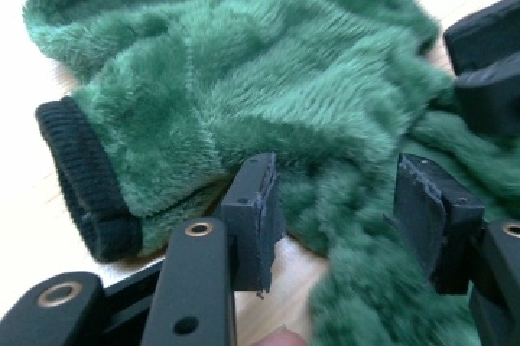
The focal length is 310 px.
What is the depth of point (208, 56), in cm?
10.1
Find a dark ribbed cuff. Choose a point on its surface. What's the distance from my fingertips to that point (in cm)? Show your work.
Where the fingertips would meet: at (333, 193), depth ~ 11.4 cm
Dark ribbed cuff: at (107, 225), depth ~ 9.1 cm
Ahead = object depth - fingertip depth = 9.1 - 11.4 = -2.3 cm
Right of the fingertips ~ -6.8 cm
Down from the fingertips ~ 0.8 cm
Distance = sqrt(ahead**2 + right**2 + down**2) = sqrt((-2.3)**2 + (-6.8)**2 + 0.8**2) = 7.2 cm
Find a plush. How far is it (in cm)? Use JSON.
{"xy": [221, 81], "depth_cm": 10.2}
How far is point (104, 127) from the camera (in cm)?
9.5
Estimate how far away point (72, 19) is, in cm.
12.3
